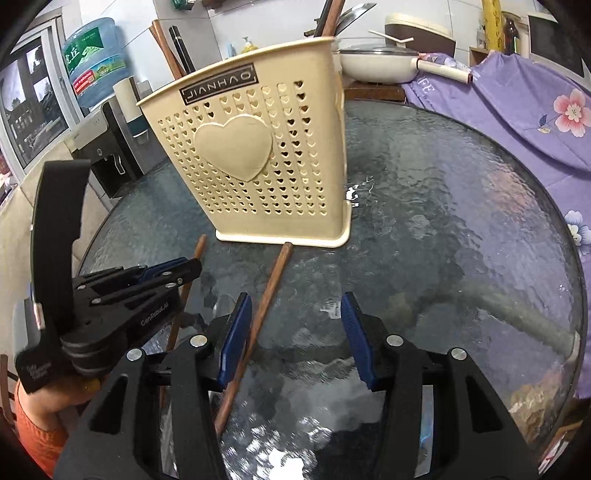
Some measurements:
[request] Report the depth value at the surface at (427, 277). Give it in centimeters.
[reply] Approximately 15.5 centimeters
[request] At which pixel can you see the beige perforated utensil holder, and how far away, in centimeters?
[reply] (258, 166), 14.4 centimeters
[request] I'd like to know which is nearer the camera: the surface at (251, 376) or the lidded white pan.
[reply] The surface at (251, 376)
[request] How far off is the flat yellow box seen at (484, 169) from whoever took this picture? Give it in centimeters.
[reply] I'd need a view that shows the flat yellow box, and this one doesn't.
[request] In the actual world, the surface at (474, 180) is how far from the surface at (365, 113)? Give it in centimeters.
[reply] Approximately 27.1 centimeters
